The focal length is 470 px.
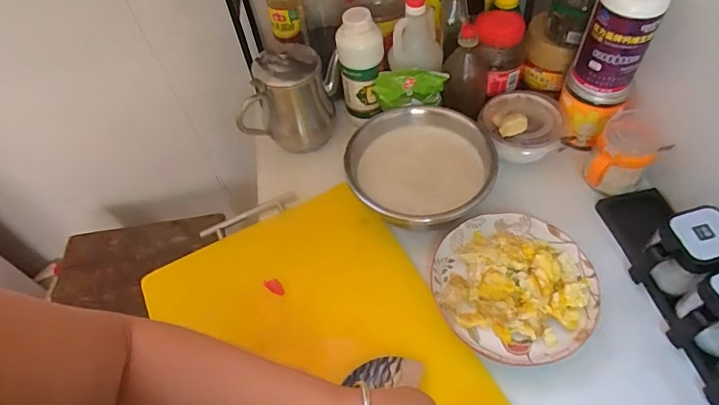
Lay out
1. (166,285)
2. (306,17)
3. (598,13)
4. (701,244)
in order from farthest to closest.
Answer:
(306,17) > (166,285) > (598,13) > (701,244)

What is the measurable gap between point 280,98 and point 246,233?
0.207 metres

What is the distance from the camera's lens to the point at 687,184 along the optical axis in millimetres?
604

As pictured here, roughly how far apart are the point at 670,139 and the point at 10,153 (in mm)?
1307

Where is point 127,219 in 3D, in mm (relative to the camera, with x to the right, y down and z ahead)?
(-591, 42, 1244)

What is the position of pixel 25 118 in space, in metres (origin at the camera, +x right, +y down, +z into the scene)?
(-0.740, -0.187, 1.086)

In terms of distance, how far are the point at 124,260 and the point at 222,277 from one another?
1.818 ft

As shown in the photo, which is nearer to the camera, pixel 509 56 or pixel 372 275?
pixel 372 275

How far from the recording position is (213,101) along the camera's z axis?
113.7 cm

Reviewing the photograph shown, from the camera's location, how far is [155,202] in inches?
49.32

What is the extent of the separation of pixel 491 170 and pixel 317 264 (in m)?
0.275

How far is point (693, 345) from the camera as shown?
545 millimetres

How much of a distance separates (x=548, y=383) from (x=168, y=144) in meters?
1.036

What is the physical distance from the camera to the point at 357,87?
0.759m

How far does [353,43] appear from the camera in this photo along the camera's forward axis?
2.328ft

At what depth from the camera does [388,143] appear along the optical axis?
28.60 inches

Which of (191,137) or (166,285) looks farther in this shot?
(191,137)

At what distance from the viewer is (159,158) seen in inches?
48.17

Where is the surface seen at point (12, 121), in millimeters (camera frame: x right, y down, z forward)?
(-762, -180, 1078)

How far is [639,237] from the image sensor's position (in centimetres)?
64.9

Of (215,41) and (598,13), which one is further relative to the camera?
(215,41)

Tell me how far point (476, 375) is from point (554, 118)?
0.392m

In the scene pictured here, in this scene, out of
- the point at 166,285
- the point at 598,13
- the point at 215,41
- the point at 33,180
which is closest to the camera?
the point at 598,13
